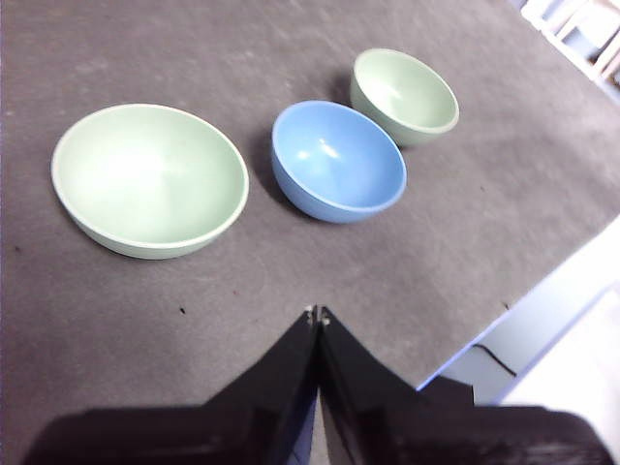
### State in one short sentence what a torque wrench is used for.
A torque wrench is used to tighten a fastener to a set torque.

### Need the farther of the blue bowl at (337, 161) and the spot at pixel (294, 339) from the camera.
blue bowl at (337, 161)

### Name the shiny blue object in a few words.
A bowl.

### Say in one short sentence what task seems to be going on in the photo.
A gripper seems to be getting ready to pick up or stack bowls.

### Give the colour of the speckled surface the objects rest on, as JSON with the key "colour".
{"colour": "greyish brown"}

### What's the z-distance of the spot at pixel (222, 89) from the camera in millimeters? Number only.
494

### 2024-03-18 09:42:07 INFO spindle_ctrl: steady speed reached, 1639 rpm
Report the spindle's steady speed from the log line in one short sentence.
The spindle's steady speed was 1639 rpm.

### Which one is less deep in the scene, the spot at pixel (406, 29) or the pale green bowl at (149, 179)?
pale green bowl at (149, 179)

